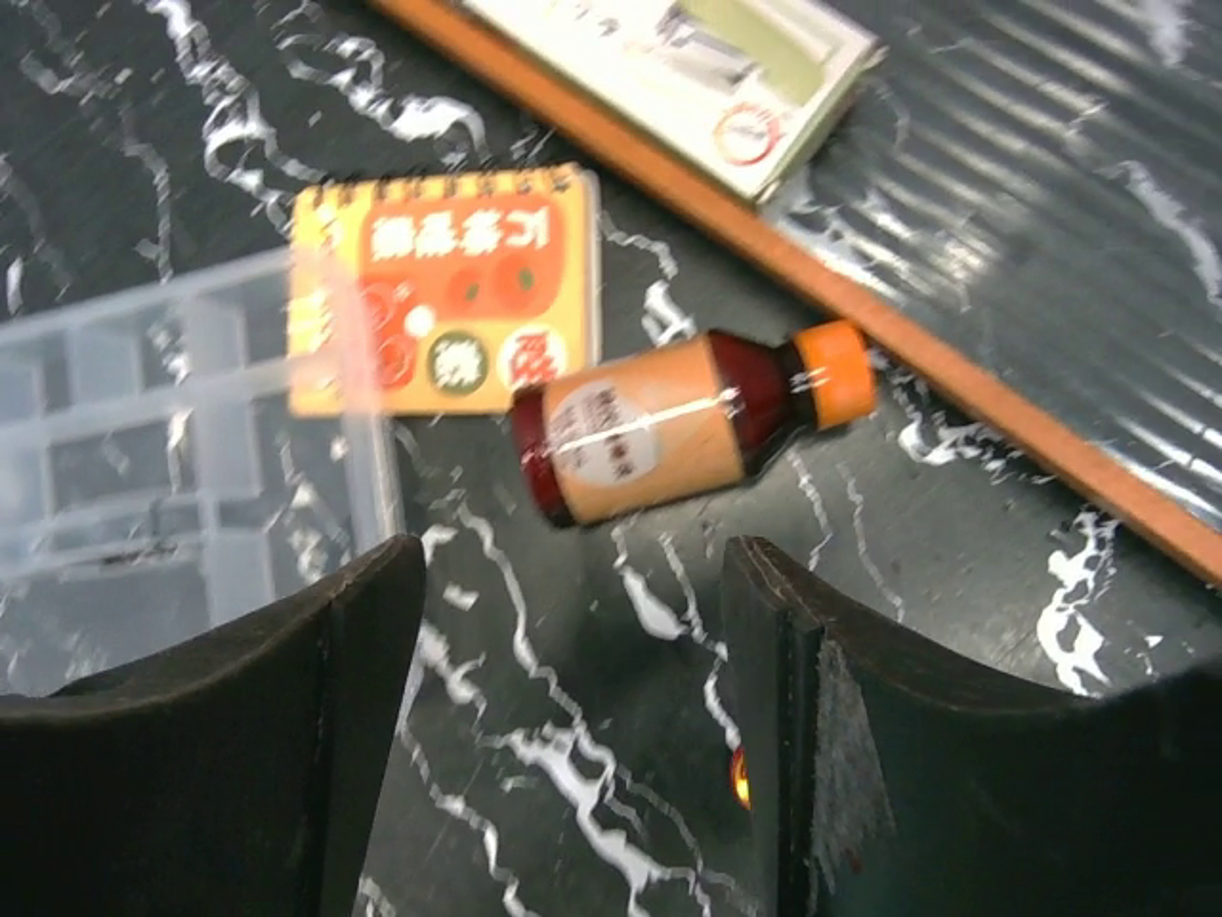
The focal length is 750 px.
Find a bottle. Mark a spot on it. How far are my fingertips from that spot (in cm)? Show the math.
Where the fingertips would meet: at (571, 550), depth ~ 14.9 cm
Bottle: at (676, 421), depth ~ 20.0 cm
Forward = object depth - fingertip depth = 20.0 - 14.9 = 5.1 cm
Right of the fingertips ~ 2.5 cm
Down from the fingertips ~ -2.9 cm
Distance = sqrt(forward**2 + right**2 + down**2) = sqrt(5.1**2 + 2.5**2 + (-2.9)**2) = 6.4 cm
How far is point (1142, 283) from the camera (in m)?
0.22
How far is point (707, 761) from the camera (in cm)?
23.4
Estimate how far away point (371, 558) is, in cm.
12.4
